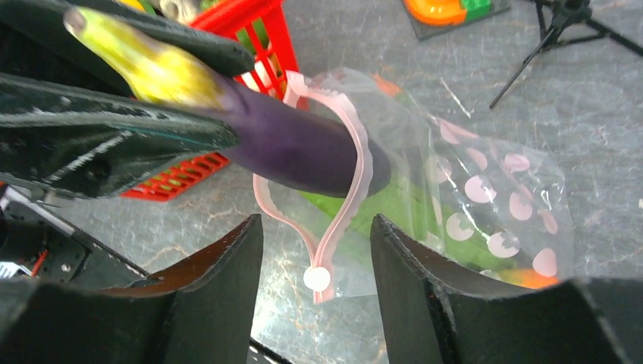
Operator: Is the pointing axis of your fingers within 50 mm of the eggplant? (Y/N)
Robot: Y
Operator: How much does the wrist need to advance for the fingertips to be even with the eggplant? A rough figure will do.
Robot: 21 mm
